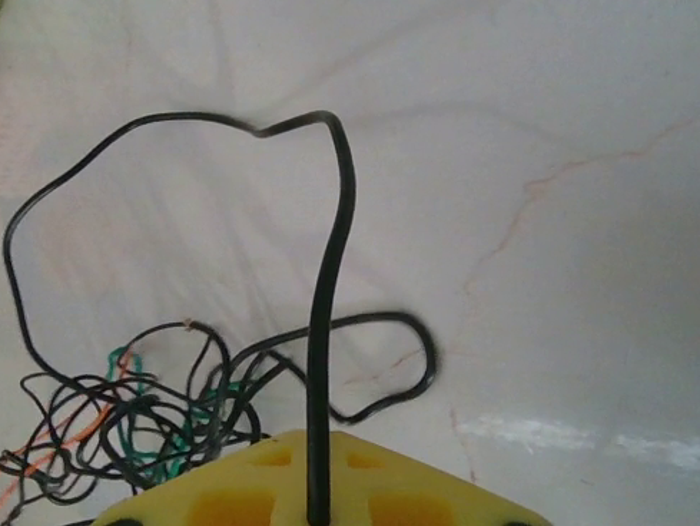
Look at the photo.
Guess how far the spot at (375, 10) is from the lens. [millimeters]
It's about 132 millimeters away.
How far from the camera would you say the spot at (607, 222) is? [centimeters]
11.0 centimeters or so.
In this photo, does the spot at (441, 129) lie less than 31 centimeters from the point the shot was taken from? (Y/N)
Y
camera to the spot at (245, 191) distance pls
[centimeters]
18.0 centimeters or so.
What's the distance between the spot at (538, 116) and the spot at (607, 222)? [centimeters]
I'd say 2.5 centimeters.
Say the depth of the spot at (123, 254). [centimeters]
24.8 centimeters, roughly.
